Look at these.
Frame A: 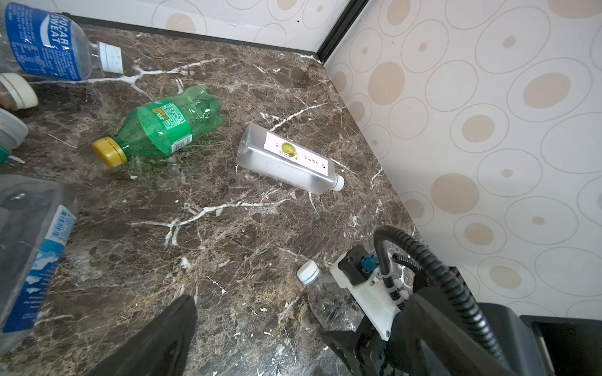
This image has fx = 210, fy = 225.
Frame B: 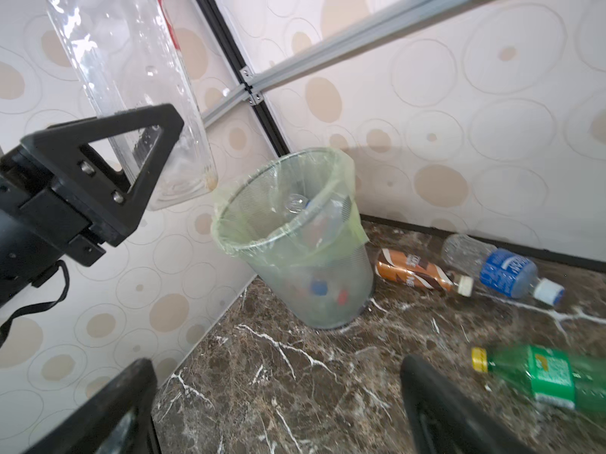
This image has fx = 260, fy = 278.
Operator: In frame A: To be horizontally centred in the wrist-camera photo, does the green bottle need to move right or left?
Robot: right
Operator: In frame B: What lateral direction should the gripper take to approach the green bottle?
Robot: right
